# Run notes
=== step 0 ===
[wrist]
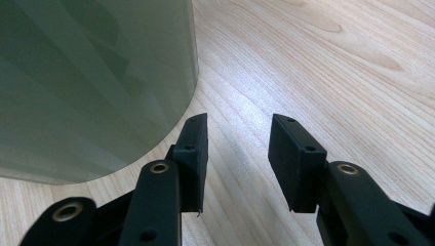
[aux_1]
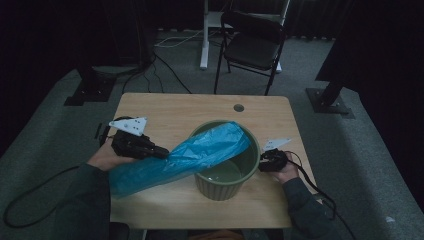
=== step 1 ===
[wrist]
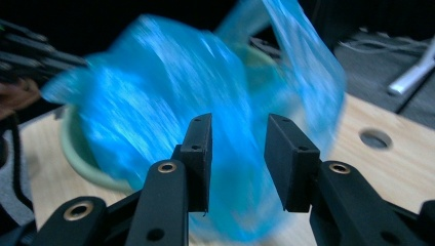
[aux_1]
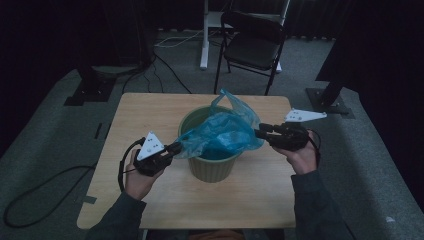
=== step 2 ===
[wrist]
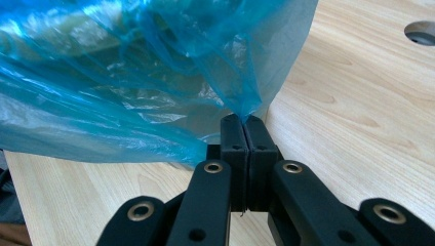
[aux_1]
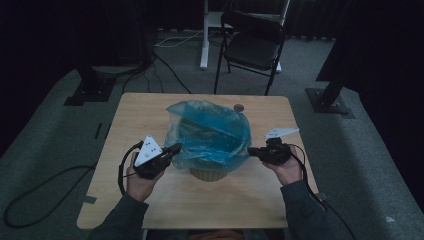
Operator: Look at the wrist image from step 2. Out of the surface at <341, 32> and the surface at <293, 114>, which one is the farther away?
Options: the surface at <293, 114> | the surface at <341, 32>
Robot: the surface at <341, 32>
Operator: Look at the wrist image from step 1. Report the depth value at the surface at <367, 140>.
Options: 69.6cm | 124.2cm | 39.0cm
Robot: 39.0cm
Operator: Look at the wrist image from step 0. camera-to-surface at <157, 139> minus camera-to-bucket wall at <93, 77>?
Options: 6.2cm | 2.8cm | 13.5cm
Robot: 6.2cm
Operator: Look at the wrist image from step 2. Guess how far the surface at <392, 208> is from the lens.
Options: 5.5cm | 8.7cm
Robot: 5.5cm
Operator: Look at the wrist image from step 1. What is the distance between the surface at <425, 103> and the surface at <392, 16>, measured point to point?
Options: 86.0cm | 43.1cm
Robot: 86.0cm
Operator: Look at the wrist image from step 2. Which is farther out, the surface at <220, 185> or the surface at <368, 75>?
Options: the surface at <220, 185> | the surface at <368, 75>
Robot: the surface at <368, 75>
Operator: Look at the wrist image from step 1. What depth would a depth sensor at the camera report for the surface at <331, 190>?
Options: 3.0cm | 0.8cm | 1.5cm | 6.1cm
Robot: 6.1cm
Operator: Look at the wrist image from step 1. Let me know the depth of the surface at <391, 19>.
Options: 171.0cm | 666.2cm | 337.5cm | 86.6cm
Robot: 171.0cm
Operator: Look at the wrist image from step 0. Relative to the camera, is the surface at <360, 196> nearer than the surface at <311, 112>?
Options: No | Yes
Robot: Yes
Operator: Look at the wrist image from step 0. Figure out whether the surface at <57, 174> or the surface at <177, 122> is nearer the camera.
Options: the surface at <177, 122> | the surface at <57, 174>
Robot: the surface at <57, 174>
